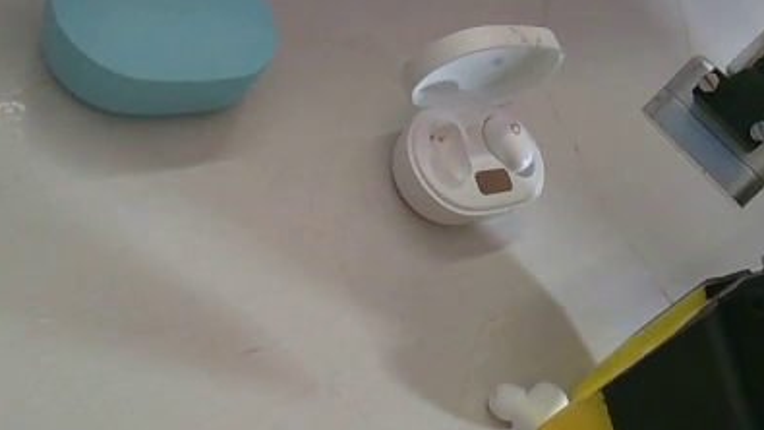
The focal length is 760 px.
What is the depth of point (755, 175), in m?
0.210
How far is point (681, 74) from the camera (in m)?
0.215
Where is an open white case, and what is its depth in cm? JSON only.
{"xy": [467, 159], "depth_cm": 25.6}
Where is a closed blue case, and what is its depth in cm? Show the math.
Position in the image: (159, 31)
Edges: (41, 32), (275, 32)
Span in the image = 275 - 41 = 234 px
Physical span: about 6.0 cm
Distance = focal length * physical span / span in the image = 760 * 6.0 / 234 = 19.5 cm
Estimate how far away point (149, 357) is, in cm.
19.2
